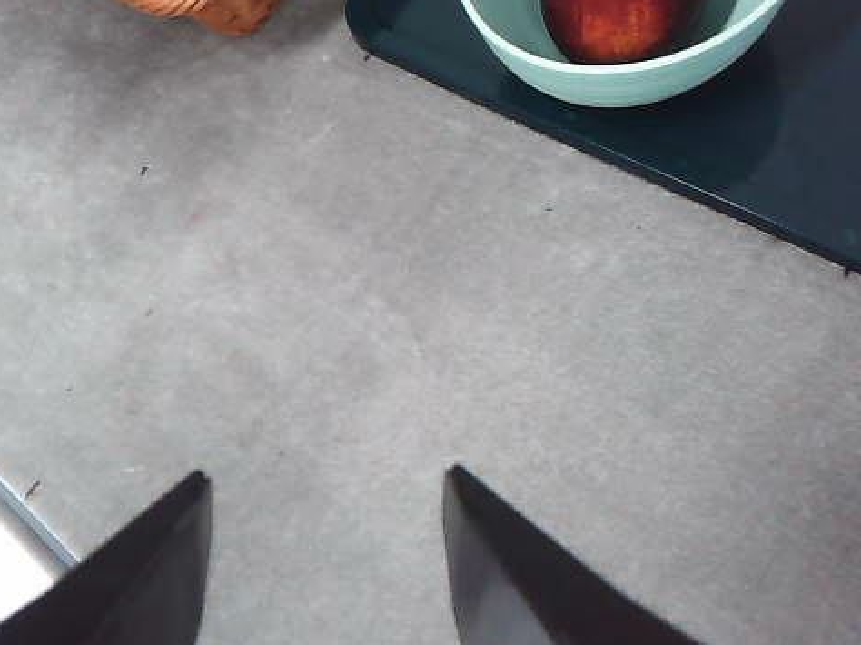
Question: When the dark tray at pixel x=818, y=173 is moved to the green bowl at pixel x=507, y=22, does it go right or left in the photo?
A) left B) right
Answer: A) left

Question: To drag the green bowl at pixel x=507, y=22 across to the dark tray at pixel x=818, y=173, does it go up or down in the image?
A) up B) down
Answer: B) down

